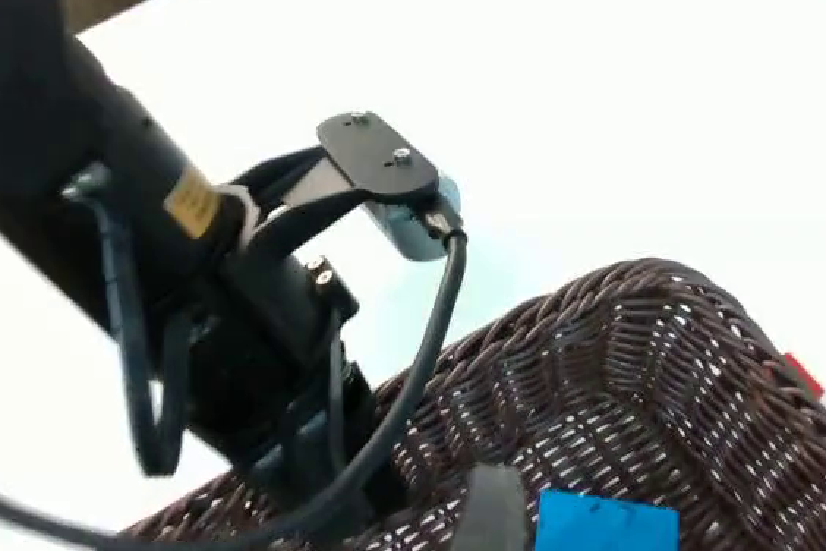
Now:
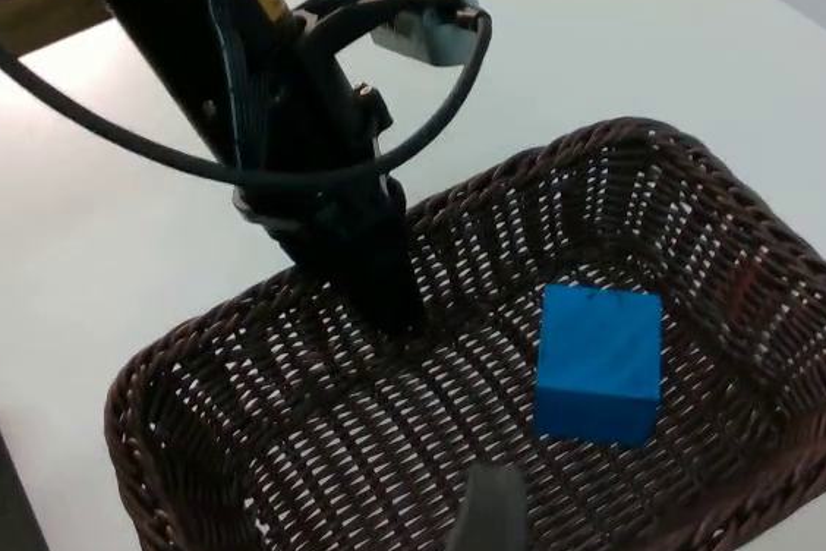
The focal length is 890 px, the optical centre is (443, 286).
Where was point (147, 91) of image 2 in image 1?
hidden
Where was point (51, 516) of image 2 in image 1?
out of view
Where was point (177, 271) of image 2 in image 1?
hidden
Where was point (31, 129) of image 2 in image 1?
hidden
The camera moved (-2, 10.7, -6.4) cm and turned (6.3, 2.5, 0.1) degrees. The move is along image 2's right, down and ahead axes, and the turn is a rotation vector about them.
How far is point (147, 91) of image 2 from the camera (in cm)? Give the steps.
In image 1: hidden, so can't triangulate
Estimated depth ≈ 73.9 cm
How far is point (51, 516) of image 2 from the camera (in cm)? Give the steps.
In image 1: out of view, so can't triangulate
Estimated depth ≈ 51.4 cm
